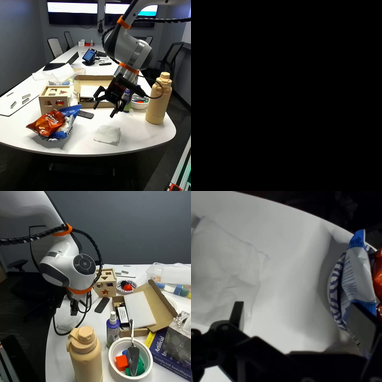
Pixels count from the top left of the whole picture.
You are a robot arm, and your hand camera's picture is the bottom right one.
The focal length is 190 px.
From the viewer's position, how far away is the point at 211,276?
209 mm

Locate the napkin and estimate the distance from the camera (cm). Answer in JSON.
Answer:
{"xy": [217, 270], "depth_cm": 21.4}

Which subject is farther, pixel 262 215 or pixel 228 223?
pixel 262 215

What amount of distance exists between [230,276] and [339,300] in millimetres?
174

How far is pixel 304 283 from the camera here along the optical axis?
1.026 feet

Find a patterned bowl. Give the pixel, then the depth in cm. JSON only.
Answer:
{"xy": [334, 292], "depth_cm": 30.1}

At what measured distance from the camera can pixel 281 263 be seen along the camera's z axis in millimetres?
280

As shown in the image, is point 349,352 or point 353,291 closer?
point 353,291

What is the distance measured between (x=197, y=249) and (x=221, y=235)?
0.033 metres

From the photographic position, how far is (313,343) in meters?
0.334

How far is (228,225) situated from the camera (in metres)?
0.224

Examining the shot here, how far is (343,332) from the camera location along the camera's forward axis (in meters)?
0.384

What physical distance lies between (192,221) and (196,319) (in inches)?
4.17

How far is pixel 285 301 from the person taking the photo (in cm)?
28.8

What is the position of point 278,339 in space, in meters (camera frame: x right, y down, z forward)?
(-0.013, 0.077, 0.284)

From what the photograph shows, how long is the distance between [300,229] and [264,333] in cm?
16.3

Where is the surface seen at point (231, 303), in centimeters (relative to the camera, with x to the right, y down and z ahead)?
(-6.6, 2.1, 23.0)

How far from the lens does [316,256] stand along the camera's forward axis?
0.326 metres

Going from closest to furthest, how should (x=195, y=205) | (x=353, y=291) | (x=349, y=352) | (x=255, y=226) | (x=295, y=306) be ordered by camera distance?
(x=195, y=205)
(x=255, y=226)
(x=353, y=291)
(x=295, y=306)
(x=349, y=352)
